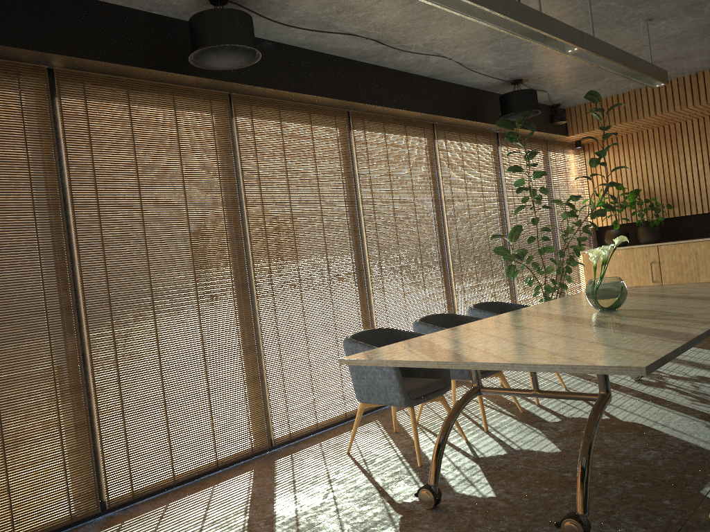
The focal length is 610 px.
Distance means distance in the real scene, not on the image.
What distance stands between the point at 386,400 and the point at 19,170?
297 centimetres

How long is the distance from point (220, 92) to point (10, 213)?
6.51 ft

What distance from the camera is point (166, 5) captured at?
439 cm

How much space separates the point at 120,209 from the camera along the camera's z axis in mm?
4438

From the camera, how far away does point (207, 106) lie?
5.05 meters

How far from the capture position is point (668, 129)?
31.2ft

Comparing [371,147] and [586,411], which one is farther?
[371,147]

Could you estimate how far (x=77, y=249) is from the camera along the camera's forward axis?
4.19 meters

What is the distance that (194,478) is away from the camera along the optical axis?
4703mm

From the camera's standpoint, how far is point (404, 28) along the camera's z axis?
17.6 ft

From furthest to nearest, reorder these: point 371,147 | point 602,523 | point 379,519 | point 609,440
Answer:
point 371,147 > point 609,440 > point 379,519 > point 602,523

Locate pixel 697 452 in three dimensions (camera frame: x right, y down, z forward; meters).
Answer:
(2.25, 1.23, 4.03)

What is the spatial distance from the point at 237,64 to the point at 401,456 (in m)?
3.16

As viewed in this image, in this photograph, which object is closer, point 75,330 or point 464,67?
point 75,330

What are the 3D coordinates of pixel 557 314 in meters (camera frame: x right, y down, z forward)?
(1.55, 0.37, 4.70)

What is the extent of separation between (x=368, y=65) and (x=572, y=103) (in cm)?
431

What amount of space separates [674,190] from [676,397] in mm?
5227

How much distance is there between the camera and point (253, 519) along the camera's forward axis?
12.5 ft

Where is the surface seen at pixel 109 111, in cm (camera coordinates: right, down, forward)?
(-177, -111, 443)

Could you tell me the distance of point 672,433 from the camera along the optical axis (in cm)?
446

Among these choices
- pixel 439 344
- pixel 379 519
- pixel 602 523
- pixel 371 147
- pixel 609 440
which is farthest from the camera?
pixel 371 147

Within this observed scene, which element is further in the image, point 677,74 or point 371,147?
point 677,74

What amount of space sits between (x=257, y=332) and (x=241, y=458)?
103 centimetres
